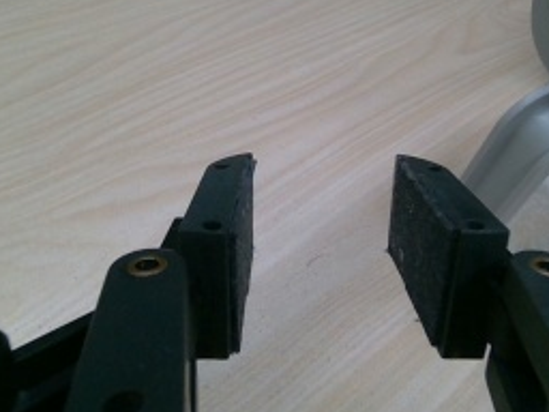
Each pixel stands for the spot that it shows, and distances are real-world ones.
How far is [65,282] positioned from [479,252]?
159 millimetres

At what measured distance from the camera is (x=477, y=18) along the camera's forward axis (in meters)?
0.343

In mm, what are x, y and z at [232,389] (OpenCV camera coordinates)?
(-14, 64, 164)

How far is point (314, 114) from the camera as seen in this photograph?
0.257 m

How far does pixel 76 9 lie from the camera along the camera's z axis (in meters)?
0.302

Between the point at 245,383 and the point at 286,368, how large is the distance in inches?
0.61

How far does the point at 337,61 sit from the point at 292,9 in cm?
6.5

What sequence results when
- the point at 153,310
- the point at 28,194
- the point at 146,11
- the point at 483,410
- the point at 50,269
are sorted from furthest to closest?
1. the point at 146,11
2. the point at 28,194
3. the point at 50,269
4. the point at 483,410
5. the point at 153,310

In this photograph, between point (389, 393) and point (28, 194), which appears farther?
point (28, 194)

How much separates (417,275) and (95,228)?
149mm

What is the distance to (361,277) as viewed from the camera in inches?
7.69

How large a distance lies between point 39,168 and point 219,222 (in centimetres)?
16.9

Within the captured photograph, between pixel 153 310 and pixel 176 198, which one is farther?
pixel 176 198

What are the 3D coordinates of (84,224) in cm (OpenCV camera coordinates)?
(-8.0, 0.8, 20.2)

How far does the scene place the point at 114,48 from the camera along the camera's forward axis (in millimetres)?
280

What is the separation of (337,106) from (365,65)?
47 mm

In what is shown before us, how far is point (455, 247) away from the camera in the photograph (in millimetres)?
78

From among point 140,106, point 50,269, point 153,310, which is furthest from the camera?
point 140,106

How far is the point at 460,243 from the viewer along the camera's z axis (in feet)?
0.253

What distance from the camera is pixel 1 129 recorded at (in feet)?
0.759

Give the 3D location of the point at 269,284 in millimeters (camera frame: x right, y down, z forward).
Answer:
(-2, 32, 190)

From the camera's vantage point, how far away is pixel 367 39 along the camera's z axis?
310 millimetres

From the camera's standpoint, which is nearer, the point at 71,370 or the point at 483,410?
the point at 71,370
